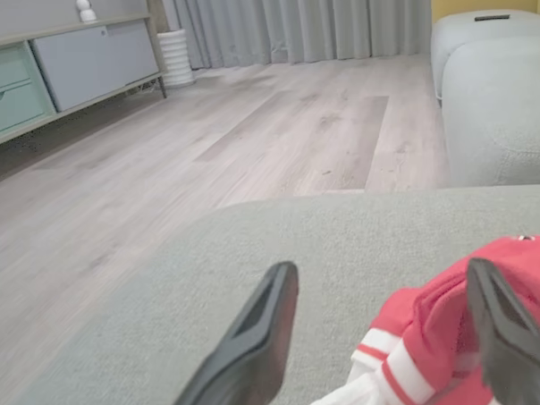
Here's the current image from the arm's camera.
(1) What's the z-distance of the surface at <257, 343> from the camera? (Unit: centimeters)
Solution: Its depth is about 7.9 cm.
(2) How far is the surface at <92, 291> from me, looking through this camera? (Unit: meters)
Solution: Approximately 1.132 m.
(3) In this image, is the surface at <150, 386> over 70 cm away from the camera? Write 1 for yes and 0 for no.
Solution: 0
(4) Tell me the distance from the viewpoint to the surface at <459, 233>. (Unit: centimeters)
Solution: That's 34.6 cm.
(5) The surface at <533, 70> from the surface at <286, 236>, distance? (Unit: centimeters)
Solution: Roughly 79.8 cm in a straight line.
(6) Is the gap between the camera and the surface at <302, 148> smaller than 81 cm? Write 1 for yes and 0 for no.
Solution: 0
